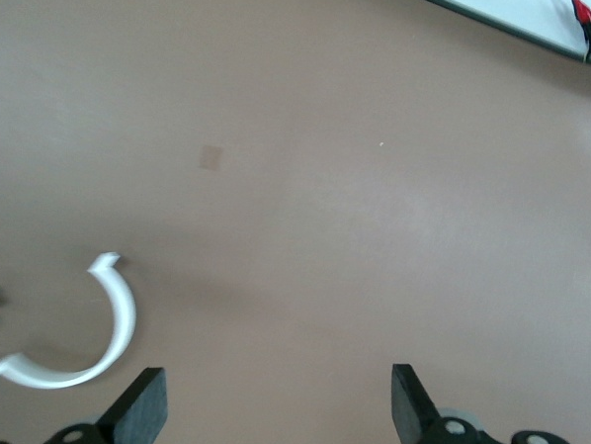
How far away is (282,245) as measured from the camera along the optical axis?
1.592ft

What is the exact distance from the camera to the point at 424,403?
115 mm

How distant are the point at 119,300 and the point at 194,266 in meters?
0.10

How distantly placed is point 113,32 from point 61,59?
0.227 feet

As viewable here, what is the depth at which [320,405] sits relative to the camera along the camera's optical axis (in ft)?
1.62

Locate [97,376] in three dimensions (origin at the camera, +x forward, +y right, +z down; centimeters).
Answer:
(47.5, -24.7, 19.2)

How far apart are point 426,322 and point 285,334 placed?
7.37 inches

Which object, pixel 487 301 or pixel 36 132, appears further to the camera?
pixel 487 301

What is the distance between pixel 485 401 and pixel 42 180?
63.7 centimetres

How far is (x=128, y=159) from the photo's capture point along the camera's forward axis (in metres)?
0.47

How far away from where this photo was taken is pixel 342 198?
19.21 inches

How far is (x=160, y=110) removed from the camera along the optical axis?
472 millimetres

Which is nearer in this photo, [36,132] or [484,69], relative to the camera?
[36,132]

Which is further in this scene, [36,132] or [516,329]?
[516,329]

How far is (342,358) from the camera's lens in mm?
494

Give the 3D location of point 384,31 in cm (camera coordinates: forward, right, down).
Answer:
(48.5, 11.3, -24.2)

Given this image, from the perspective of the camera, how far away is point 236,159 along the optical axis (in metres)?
0.48

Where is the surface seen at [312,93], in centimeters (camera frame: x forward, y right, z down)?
(48.2, 2.2, -16.1)

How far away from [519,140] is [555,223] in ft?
0.41

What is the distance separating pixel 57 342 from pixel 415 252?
0.46 m

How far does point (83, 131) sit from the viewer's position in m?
0.47
